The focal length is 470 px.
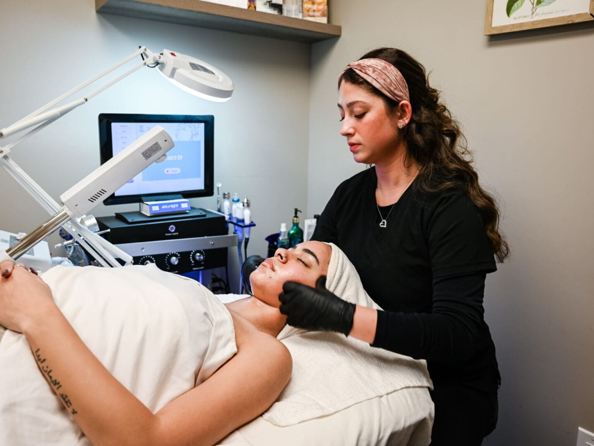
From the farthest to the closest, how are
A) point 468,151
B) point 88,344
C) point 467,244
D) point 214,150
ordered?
point 214,150 > point 468,151 > point 467,244 > point 88,344

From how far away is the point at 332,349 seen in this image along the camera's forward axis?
1178mm

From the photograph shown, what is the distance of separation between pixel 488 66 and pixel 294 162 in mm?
1153

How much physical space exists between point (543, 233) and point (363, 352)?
84 cm

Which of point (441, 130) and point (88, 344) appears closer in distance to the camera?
point (88, 344)

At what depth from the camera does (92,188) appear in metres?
1.17

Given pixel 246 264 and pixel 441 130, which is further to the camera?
pixel 246 264

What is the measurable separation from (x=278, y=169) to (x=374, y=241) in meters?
1.26

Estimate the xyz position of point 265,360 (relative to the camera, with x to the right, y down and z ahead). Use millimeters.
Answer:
(-66, 281, 966)

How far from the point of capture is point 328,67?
7.99ft

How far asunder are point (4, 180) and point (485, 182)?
183 cm

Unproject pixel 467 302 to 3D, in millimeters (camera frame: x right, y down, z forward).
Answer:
(402, 187, 1117)

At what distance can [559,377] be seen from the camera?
5.27 feet

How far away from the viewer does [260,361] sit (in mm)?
958

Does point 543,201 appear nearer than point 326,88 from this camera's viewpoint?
Yes

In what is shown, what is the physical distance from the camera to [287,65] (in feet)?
8.09

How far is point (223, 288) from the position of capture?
2.32 m

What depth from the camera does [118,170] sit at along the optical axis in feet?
3.96

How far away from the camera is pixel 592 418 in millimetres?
1547

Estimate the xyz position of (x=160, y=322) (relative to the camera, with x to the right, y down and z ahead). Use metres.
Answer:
(-0.27, 0.19, 0.92)

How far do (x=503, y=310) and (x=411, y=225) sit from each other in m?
0.71

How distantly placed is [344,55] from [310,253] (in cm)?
138

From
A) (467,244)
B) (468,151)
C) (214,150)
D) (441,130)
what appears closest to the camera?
(467,244)
